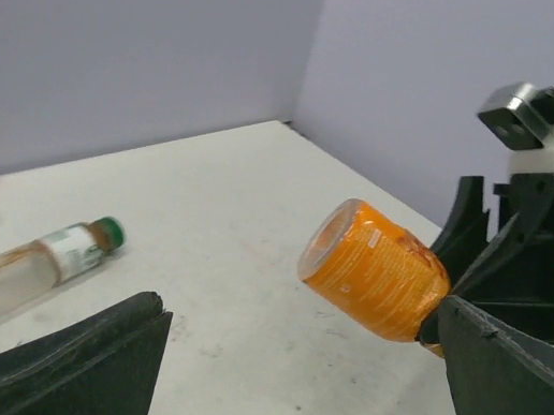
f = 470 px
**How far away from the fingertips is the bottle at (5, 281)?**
414 millimeters

